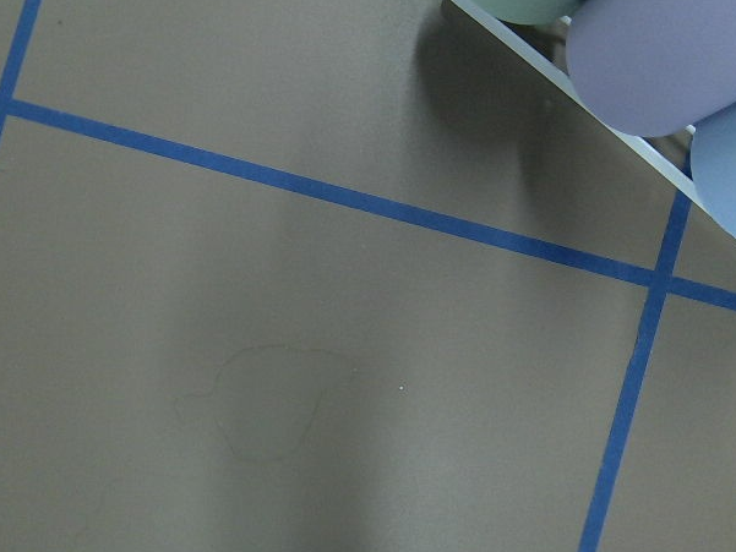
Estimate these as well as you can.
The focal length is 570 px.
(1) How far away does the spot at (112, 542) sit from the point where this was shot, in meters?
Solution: About 0.333 meters
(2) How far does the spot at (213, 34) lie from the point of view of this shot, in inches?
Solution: About 13.1 inches
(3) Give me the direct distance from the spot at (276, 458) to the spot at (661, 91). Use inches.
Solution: About 10.7 inches
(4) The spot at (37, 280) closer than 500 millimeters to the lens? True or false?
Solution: True
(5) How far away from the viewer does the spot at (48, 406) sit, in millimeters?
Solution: About 334 millimeters
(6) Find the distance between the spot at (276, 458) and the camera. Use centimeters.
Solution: About 33.1 centimeters
